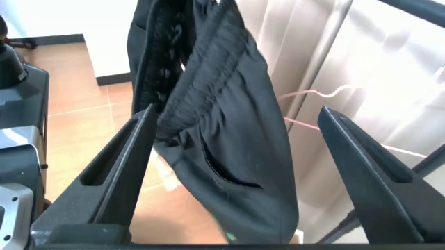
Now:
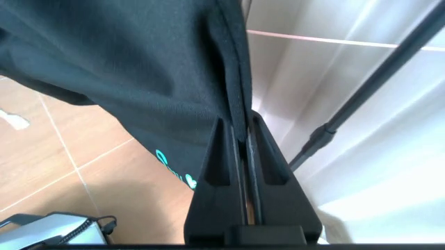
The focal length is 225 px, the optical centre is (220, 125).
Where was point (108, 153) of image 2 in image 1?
[154, 187]
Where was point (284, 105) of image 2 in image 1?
[325, 180]
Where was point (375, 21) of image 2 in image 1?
[417, 127]
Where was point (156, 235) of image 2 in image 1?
out of view
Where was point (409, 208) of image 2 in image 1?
out of view
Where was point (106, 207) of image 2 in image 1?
[140, 237]
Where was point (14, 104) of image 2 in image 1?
[95, 129]
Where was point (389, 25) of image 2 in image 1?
[430, 132]
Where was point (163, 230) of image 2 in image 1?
out of view
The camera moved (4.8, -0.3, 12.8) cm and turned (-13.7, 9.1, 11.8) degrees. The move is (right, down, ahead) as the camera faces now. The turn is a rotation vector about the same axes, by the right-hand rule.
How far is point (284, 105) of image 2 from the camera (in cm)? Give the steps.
Same point in image 1: (325, 180)
Lens distortion: small
With the camera's turn undone = (325, 180) rotated by (13.7, -9.1, -11.8) degrees = (286, 107)
Disparity in x = 286 - 284 = 2 px, too small to triangulate
Depth by eye ~ 86.7 cm
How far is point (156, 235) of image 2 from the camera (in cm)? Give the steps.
Same point in image 1: out of view, so can't triangulate
Depth by eye ~ 103.8 cm
